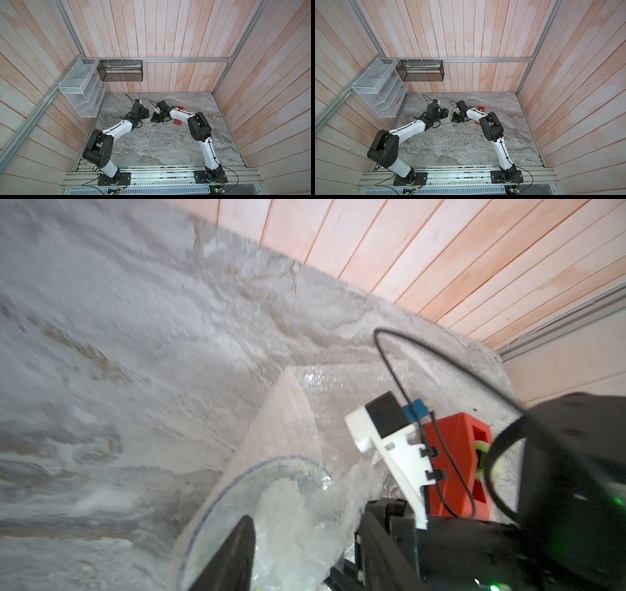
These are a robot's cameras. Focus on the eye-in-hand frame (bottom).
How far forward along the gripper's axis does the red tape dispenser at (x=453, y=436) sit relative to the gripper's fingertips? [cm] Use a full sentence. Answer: In the pointing direction, the distance still to close between the jaws and the red tape dispenser at (x=453, y=436) is 17 cm.
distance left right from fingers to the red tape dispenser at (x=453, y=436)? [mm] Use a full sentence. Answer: The side offset from the fingertips to the red tape dispenser at (x=453, y=436) works out to 192 mm right.
